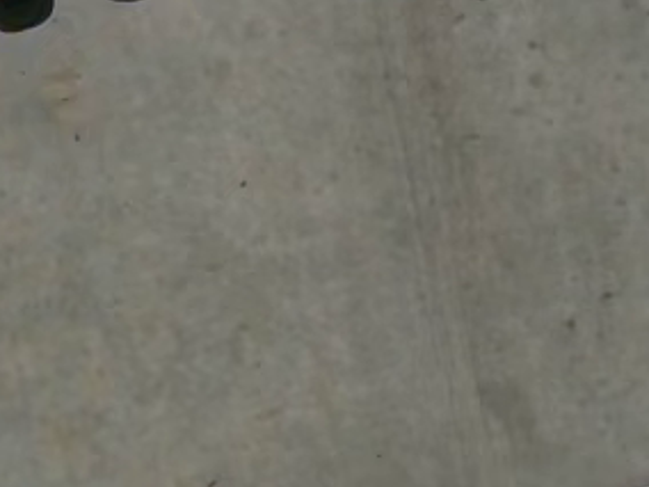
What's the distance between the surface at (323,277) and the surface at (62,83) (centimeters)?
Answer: Measured point to point, the surface at (323,277) and the surface at (62,83) are 23.6 cm apart.
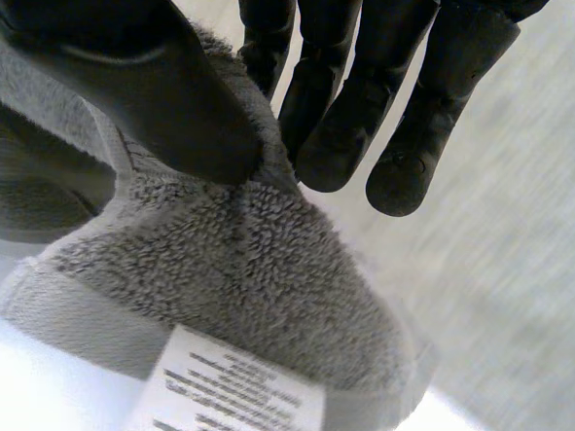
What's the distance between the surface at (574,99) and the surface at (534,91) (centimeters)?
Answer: Measured point to point, the surface at (574,99) and the surface at (534,91) are 4.5 cm apart.
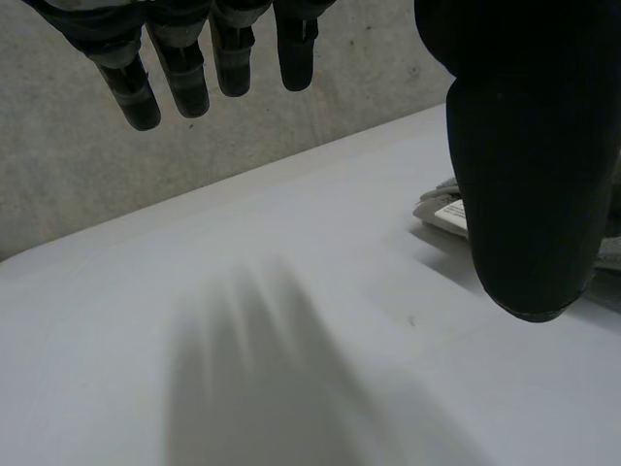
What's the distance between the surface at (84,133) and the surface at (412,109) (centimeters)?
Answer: Measured point to point, the surface at (84,133) and the surface at (412,109) are 57.3 cm apart.
